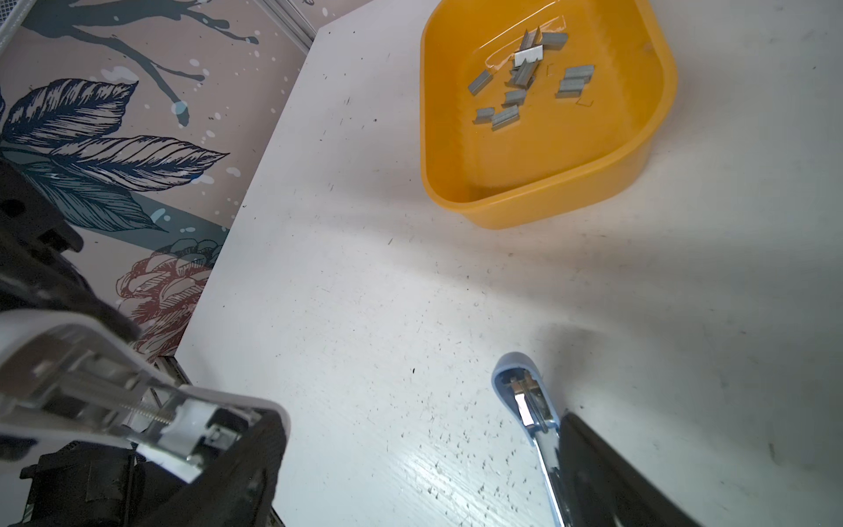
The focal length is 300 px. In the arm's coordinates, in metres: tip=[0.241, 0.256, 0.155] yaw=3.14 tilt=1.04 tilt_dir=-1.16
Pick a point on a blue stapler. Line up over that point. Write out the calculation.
Blue stapler: pixel (524, 393)
Spot straight below the gripper: (523, 418)
Offset right in the picture ≈ 0.004 m
Offset up in the picture ≈ 0.012 m
Picture right, in the arm's axes = (cos(yaw), sin(yaw)) = (cos(3.14), sin(3.14)) = (-1.000, 0.002)
Picture up, in the arm's axes = (-sin(yaw), cos(yaw)) = (-0.002, -1.000)
Move = offset right × picture right + offset up × picture up = 0.004 × (-1.000, 0.002) + 0.012 × (-0.002, -1.000) = (-0.004, -0.012) m
Target = tip + move = (0.241, 0.256) + (-0.004, -0.012) = (0.237, 0.244) m
Distance to move = √((-0.004)² + (-0.012)²) = 0.013 m
Lined up before the move (within 0.02 m)? 0.013 < 0.02, so yes
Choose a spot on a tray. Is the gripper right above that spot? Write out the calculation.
Tray: pixel (539, 204)
Spot straight below the gripper: (523, 418)
Offset right in the picture ≈ 0.035 m
Offset up in the picture ≈ 0.123 m
Picture right, in the arm's axes = (cos(yaw), sin(yaw)) = (cos(3.14), sin(3.14)) = (-1.000, 0.002)
Picture up, in the arm's axes = (-sin(yaw), cos(yaw)) = (-0.002, -1.000)
Move = offset right × picture right + offset up × picture up = 0.035 × (-1.000, 0.002) + 0.123 × (-0.002, -1.000) = (-0.035, -0.123) m
Target = tip + move = (0.241, 0.256) + (-0.035, -0.123) = (0.206, 0.133) m
Distance to move = √((-0.035)² + (-0.123)²) = 0.128 m
Lined up (within 0.02 m)? 0.128 ≥ 0.02, so no
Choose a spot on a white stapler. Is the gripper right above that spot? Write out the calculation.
White stapler: pixel (137, 397)
Spot straight below the gripper: (523, 418)
Offset right in the picture ≈ -0.051 m
Offset up in the picture ≈ 0.008 m
Picture right, in the arm's axes = (cos(yaw), sin(yaw)) = (cos(3.14), sin(3.14)) = (-1.000, 0.002)
Picture up, in the arm's axes = (-sin(yaw), cos(yaw)) = (-0.002, -1.000)
Move = offset right × picture right + offset up × picture up = -0.051 × (-1.000, 0.002) + 0.008 × (-0.002, -1.000) = (0.051, -0.008) m
Target = tip + move = (0.241, 0.256) + (0.051, -0.008) = (0.292, 0.248) m
Distance to move = √(0.051² + (-0.008)²) = 0.052 m
Lined up (within 0.02 m)? 0.052 ≥ 0.02, so no
